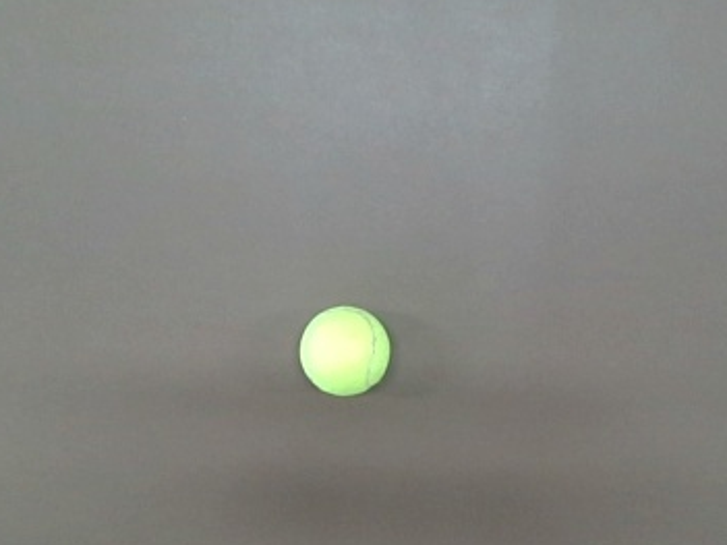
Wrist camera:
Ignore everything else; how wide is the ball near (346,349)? approx. 6.6 centimetres
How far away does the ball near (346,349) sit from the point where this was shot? approx. 57.0 centimetres
